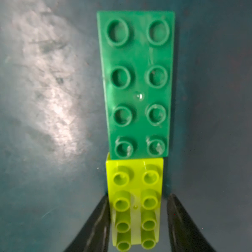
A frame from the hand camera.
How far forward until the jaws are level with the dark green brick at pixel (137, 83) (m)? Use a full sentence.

The fingertips would draw even with the dark green brick at pixel (137, 83) after a forward move of 0.005 m.

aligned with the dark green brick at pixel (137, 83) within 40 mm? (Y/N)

N

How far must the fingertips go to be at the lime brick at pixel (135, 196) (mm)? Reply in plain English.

Straight-line range from the fingertips to the lime brick at pixel (135, 196): 13 mm.

